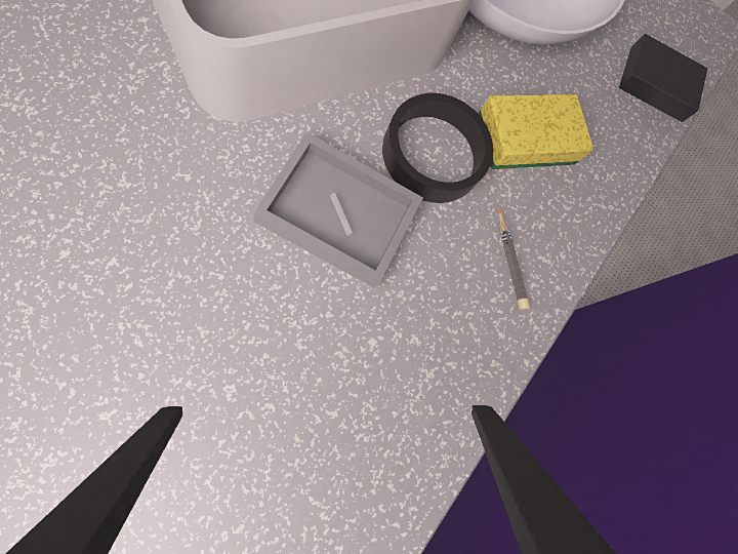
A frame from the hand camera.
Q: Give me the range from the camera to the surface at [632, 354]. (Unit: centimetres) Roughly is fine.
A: Depth: 86 cm.
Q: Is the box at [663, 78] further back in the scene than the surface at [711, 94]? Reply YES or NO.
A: NO
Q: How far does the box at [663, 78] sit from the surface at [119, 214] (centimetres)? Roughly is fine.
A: Straight line: 51 cm.
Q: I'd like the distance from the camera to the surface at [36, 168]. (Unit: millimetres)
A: Roughly 356 mm.
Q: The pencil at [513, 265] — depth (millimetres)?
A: 408 mm, roughly.
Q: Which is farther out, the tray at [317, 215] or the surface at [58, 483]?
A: That would be the tray at [317, 215].
